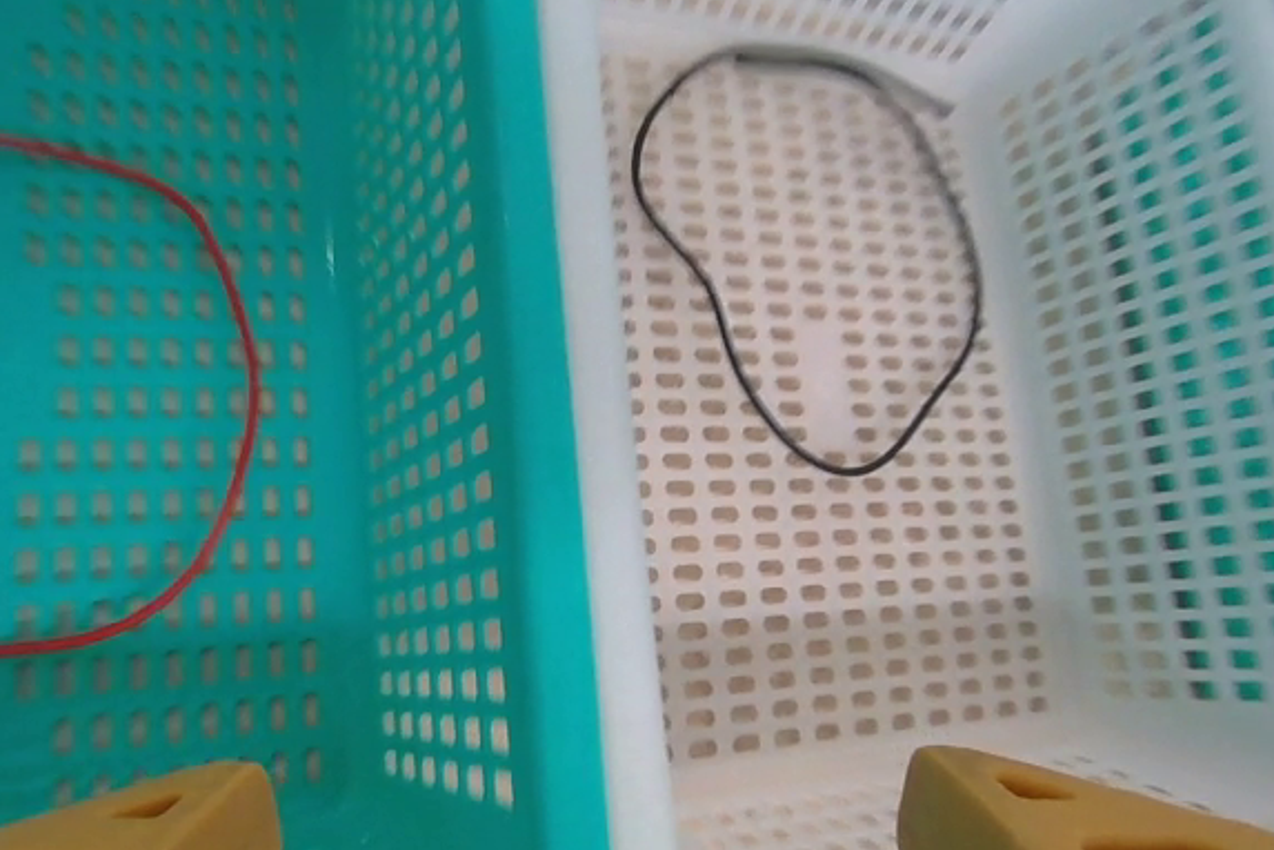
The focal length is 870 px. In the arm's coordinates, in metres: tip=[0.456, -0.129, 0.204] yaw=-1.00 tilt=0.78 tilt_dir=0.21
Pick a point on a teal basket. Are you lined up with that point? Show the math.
Teal basket: at (383, 641)
Spot straight below the gripper: (393, 743)
Offset right in the picture ≈ -0.003 m
Offset up in the picture ≈ 0.027 m
Picture right, in the arm's axes = (cos(yaw), sin(yaw)) = (cos(-1.00), sin(-1.00)) = (0.540, -0.841)
Picture up, in the arm's axes = (-sin(yaw), cos(yaw)) = (0.841, 0.540)
Move = offset right * picture right + offset up * picture up = -0.003 * (0.540, -0.841) + 0.027 * (0.841, 0.540) = (0.021, 0.017) m
New position = tip + move = (0.456, -0.129) + (0.021, 0.017) = (0.477, -0.112) m
Length of the move = sqrt(0.021^2 + 0.017^2) = 0.027 m
Lined up (within 0.02 m)? 0.027 >= 0.02, so no
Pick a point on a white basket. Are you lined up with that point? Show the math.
White basket: at (1054, 590)
Spot straight below the gripper: (393, 743)
Offset right in the picture ≈ 0.253 m
Offset up in the picture ≈ 0.056 m
Picture right, in the arm's axes = (cos(yaw), sin(yaw)) = (cos(-1.00), sin(-1.00)) = (0.540, -0.841)
Picture up, in the arm's axes = (-sin(yaw), cos(yaw)) = (0.841, 0.540)
Move = offset right * picture right + offset up * picture up = 0.253 * (0.540, -0.841) + 0.056 * (0.841, 0.540) = (0.184, -0.183) m
New position = tip + move = (0.456, -0.129) + (0.184, -0.183) = (0.640, -0.312) m
Length of the move = sqrt(0.184^2 + (-0.183)^2) = 0.260 m
Lined up (within 0.02 m)? 0.260 >= 0.02, so no
